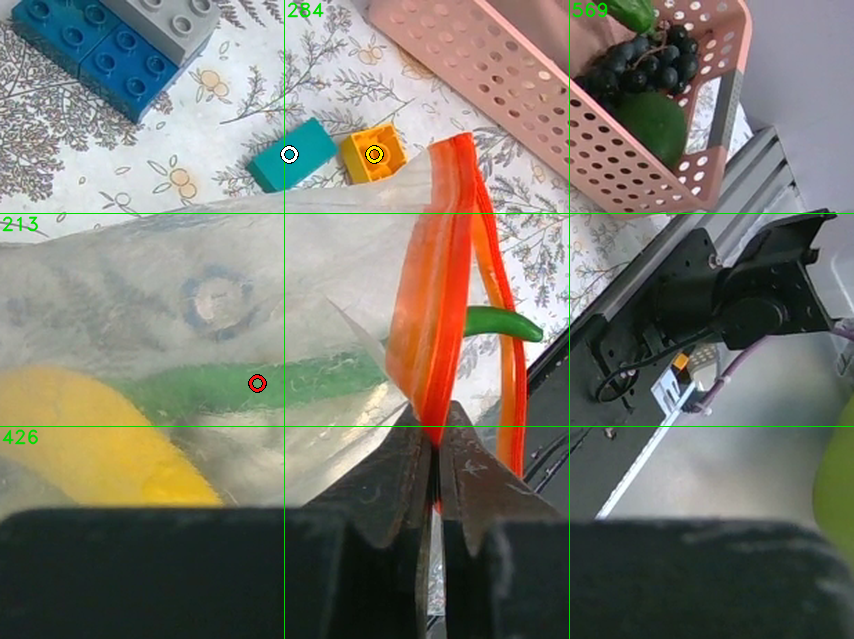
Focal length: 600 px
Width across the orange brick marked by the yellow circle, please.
3.9 cm
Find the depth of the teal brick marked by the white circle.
34.1 cm
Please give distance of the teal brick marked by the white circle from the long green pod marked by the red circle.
13.4 cm
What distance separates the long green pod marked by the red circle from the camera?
30.6 cm
